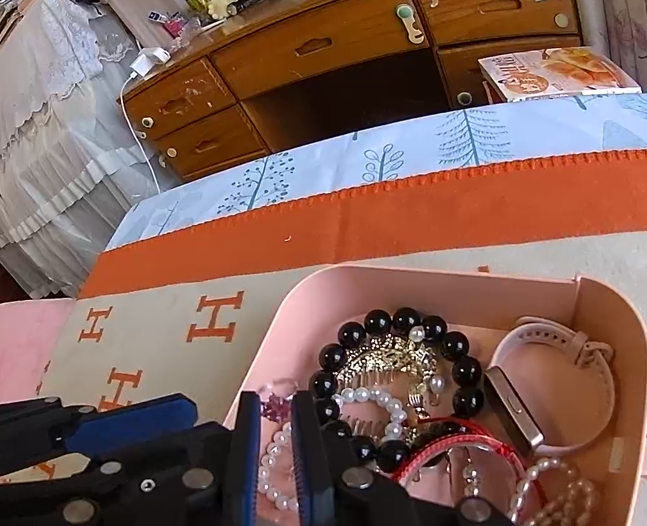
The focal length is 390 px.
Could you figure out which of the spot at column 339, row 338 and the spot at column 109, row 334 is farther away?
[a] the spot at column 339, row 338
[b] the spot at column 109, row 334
[b]
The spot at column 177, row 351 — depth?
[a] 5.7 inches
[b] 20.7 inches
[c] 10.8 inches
[c]
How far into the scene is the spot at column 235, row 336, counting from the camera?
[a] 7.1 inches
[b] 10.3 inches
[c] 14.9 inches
[b]
